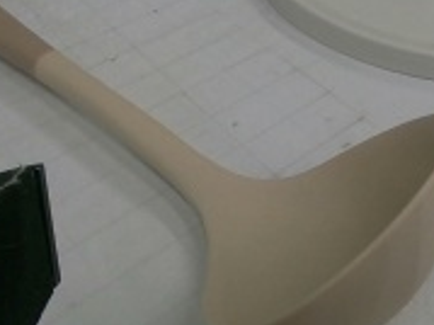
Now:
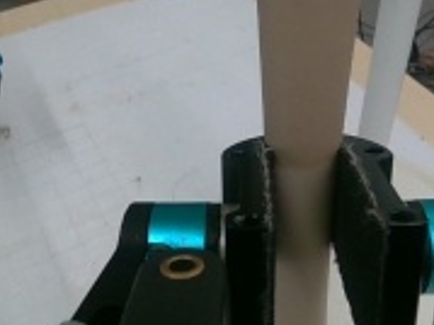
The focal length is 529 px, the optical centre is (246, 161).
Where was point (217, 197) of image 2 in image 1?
out of view
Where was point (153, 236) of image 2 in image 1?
moved
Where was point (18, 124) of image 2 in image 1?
out of view
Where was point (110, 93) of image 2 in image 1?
out of view
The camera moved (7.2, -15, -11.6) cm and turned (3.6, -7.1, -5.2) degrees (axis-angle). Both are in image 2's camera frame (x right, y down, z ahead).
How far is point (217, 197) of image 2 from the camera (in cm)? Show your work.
Same point in image 1: out of view, so can't triangulate
Depth by eye: about 44.2 cm
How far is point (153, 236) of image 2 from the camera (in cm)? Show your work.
Same point in image 1: it moved, so can't triangulate
Depth by eye: about 7.9 cm
